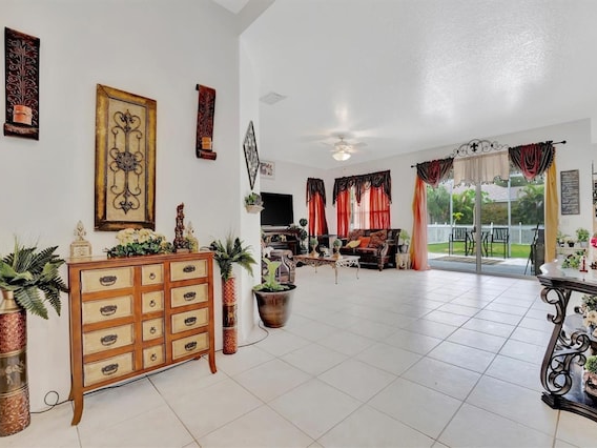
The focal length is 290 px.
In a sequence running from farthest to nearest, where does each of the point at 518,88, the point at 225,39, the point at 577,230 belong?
1. the point at 577,230
2. the point at 518,88
3. the point at 225,39

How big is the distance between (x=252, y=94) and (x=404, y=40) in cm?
163

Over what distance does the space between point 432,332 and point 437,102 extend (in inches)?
126

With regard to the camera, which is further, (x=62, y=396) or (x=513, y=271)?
(x=513, y=271)

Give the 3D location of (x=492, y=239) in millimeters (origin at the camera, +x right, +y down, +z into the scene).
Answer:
(4260, 332, 6202)

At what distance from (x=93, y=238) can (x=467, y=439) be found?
2.56 metres

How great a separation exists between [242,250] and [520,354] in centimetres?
255

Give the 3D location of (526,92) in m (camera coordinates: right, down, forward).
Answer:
(3.05, -1.77, 3.77)

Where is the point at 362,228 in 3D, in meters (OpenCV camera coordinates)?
(1.82, 0.13, 8.17)

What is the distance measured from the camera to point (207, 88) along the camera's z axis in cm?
256

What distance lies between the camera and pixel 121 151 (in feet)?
7.01

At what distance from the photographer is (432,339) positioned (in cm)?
275

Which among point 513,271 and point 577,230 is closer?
point 577,230

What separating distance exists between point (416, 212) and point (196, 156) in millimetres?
5627

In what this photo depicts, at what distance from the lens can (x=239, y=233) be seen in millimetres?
2734

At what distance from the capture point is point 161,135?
2347 mm

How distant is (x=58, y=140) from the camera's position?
1904 mm

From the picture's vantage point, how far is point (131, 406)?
6.06 ft

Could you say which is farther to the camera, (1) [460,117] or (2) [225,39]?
(1) [460,117]

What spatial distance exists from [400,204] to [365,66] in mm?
4595

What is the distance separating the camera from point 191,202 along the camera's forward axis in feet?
8.19

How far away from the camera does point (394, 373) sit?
7.03 feet

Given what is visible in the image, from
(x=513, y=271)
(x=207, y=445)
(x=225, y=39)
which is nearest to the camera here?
(x=207, y=445)
